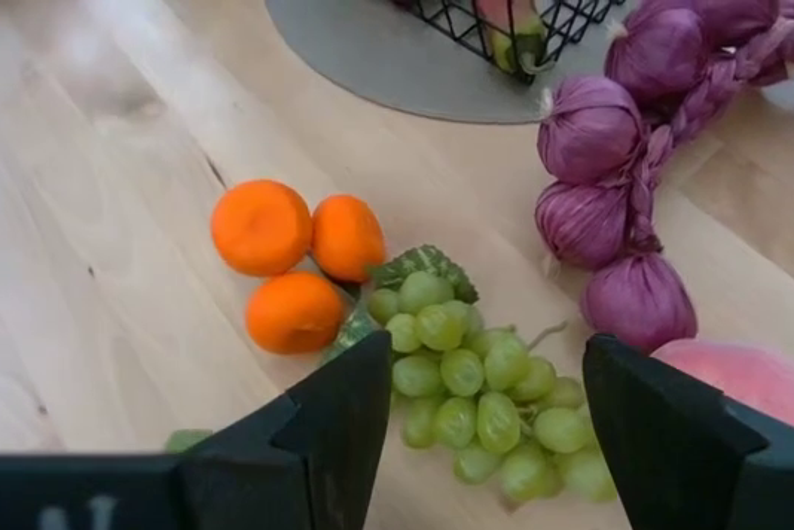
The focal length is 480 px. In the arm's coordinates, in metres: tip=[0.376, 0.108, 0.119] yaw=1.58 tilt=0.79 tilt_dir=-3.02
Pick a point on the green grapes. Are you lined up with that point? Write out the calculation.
Green grapes: at (486, 401)
Spot straight below the gripper: (503, 407)
Error right in the picture ≈ -0.006 m
Error up in the picture ≈ 0.002 m
Picture right, in the arm's axes = (cos(yaw), sin(yaw)) = (cos(1.58), sin(1.58)) = (-0.009, 1.000)
Picture up, in the arm's axes = (-sin(yaw), cos(yaw)) = (-1.000, -0.009)
Move = error right · picture right + error up · picture up = -0.006 · (-0.009, 1.000) + 0.002 · (-1.000, -0.009) = (-0.002, -0.006) m
Target = tip + move = (0.376, 0.108) + (-0.002, -0.006) = (0.374, 0.102) m
Length of the move = √((-0.002)² + (-0.006)²) = 0.006 m
Lined up (within 0.02 m)? 0.006 < 0.02, so yes
